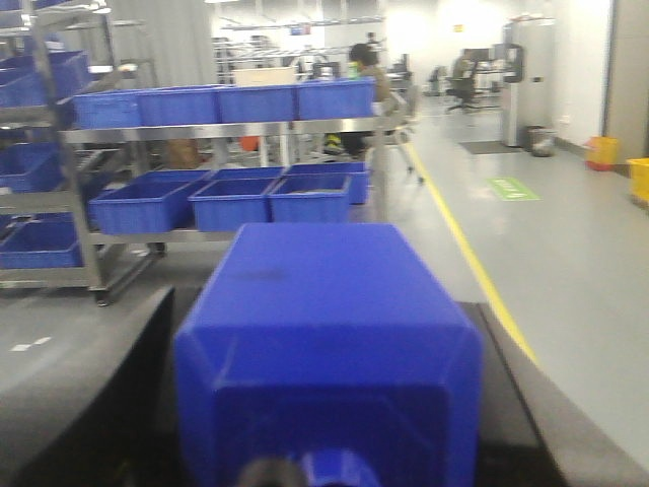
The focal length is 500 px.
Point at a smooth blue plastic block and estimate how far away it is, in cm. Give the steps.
Location: (325, 346)
Edge pixels: (174, 355), (481, 355)
Size in the image = 481 - 174 = 307 px
Actual size: about 4.2 cm
Depth = focal length * actual size / size in the image = 500 * 4.2 / 307 = 6.8 cm
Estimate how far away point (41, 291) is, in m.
2.627
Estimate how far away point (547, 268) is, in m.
2.623
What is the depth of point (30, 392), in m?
0.072
